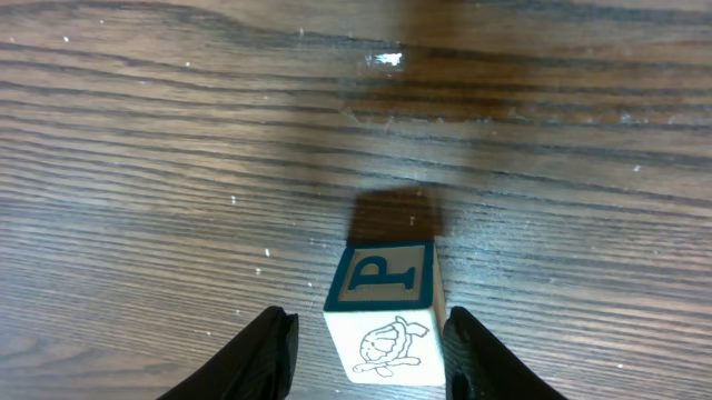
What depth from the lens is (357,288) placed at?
102mm

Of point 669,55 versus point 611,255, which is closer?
point 669,55

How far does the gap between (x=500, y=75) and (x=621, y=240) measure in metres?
0.06

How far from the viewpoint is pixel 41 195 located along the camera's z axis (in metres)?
0.14

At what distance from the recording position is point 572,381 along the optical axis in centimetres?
13.3

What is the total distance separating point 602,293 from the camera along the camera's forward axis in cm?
11.2

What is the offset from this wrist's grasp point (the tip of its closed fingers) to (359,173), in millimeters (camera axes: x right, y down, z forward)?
(2, -42, 12)

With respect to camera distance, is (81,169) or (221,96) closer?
(221,96)

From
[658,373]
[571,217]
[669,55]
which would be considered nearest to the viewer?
[669,55]

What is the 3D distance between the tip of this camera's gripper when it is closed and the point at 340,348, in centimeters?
0.9

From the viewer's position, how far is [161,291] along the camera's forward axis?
153 millimetres

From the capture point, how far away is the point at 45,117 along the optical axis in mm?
119

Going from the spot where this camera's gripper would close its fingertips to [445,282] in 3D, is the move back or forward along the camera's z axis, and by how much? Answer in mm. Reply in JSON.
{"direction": "forward", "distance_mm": 26}

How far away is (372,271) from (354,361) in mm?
26

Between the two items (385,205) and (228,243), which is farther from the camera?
(228,243)

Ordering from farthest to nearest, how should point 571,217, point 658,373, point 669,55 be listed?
point 658,373 > point 571,217 > point 669,55

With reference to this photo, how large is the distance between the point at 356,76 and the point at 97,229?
0.12 meters

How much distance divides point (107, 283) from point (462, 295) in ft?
0.49

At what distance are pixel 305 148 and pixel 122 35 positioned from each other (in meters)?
0.06

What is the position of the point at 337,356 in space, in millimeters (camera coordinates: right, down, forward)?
(-8, 66, 152)

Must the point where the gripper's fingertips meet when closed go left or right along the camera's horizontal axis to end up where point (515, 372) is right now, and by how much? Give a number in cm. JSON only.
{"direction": "right", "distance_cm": 2.8}

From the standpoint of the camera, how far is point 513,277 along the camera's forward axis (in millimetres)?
115

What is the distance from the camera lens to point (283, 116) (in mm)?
103

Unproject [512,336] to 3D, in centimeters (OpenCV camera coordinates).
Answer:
(5.5, 4.8, 12.8)

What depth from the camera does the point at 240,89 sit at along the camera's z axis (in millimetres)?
101

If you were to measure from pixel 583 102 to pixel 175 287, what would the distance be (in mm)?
157

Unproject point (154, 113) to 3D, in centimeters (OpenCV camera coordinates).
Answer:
(-6.2, -2.7, 11.0)
